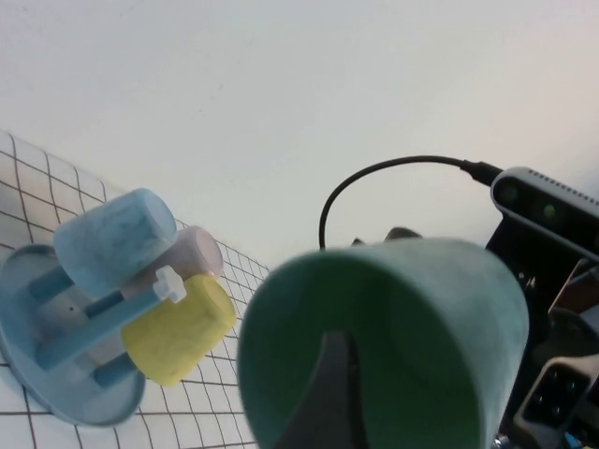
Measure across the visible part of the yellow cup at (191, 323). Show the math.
Actual size ≈ 10.0 cm
Edge pixels: (136, 365), (228, 296)
Apparent size = √((228 − 136)² + (365 − 296)²) = 115 px
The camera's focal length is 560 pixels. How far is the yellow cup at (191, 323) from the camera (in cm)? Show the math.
Distance = focal length × actual size ÷ apparent size = 560 × 10.0 ÷ 115 = 48.7 cm
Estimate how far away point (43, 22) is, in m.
0.549
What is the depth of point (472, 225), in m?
1.337
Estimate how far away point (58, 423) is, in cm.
47.6
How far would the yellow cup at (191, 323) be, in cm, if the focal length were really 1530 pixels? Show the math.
Distance = focal length × actual size ÷ apparent size = 1530 × 10.0 ÷ 115 = 133.0 cm
